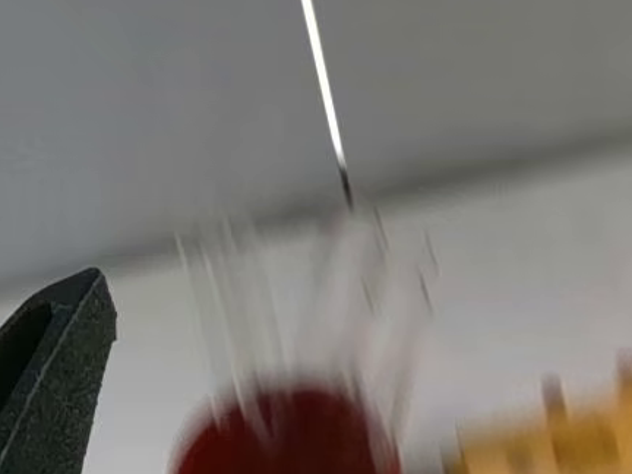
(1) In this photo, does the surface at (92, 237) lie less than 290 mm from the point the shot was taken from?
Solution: No.
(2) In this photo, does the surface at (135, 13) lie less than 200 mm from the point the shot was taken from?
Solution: No.
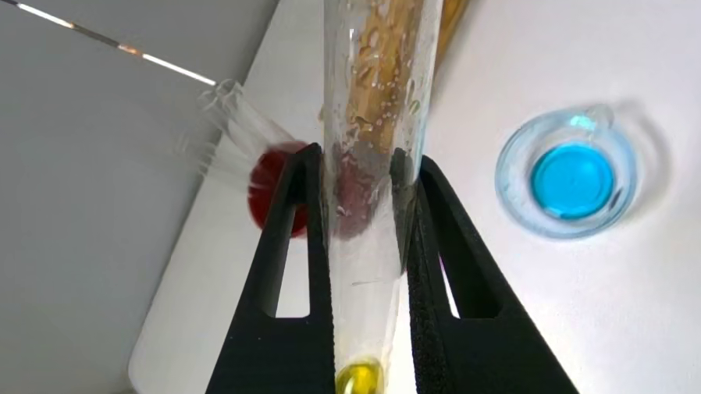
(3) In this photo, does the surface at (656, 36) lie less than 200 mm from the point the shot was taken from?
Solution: No.
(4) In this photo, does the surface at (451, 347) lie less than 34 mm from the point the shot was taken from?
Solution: No.
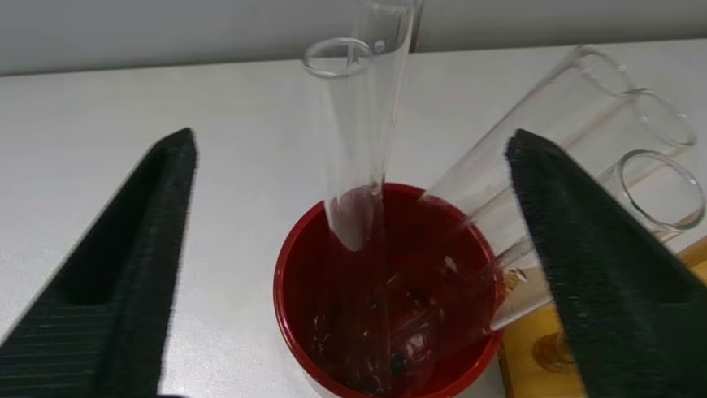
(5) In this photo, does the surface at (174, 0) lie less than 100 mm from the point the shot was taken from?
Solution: No.
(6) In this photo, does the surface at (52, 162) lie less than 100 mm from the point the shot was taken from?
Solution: No.
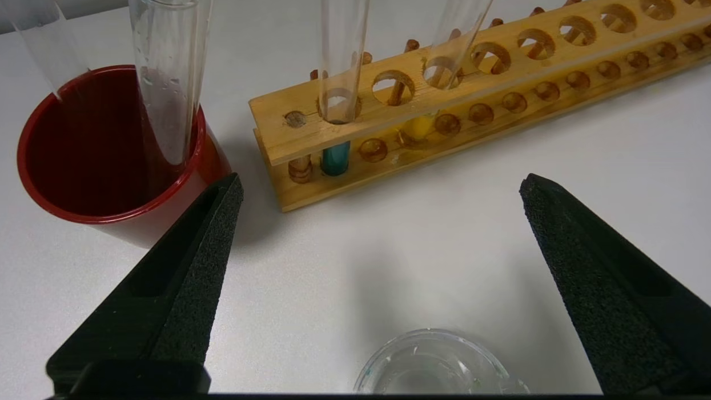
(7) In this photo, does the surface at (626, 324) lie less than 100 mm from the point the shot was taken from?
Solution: Yes.
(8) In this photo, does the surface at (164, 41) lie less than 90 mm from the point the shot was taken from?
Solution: No.
